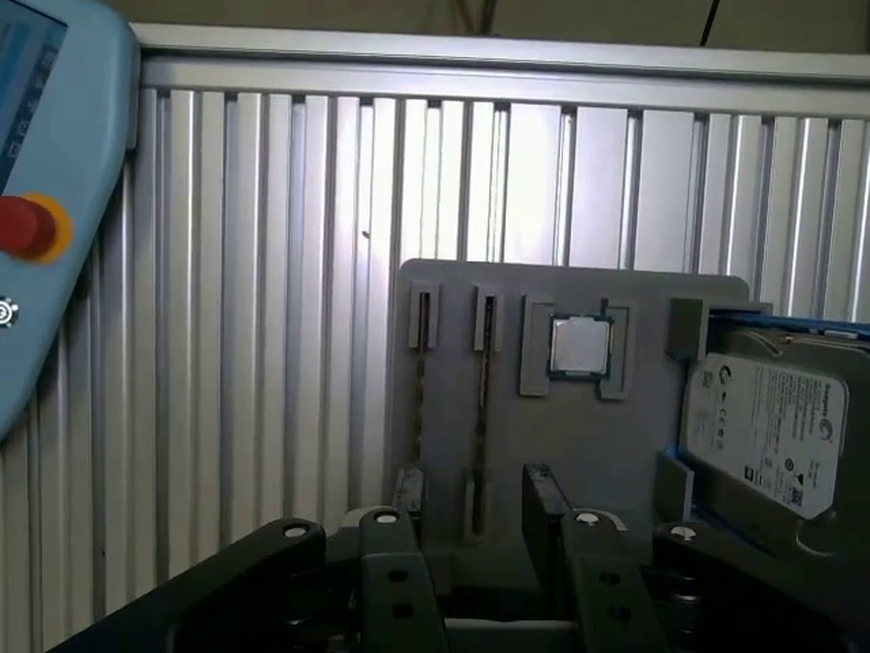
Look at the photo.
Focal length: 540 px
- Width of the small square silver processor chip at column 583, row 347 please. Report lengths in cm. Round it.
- Approx. 3 cm
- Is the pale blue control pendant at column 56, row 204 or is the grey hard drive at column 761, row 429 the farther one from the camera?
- The pale blue control pendant
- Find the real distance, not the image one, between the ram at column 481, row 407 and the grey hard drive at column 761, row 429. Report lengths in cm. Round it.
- Approx. 14 cm
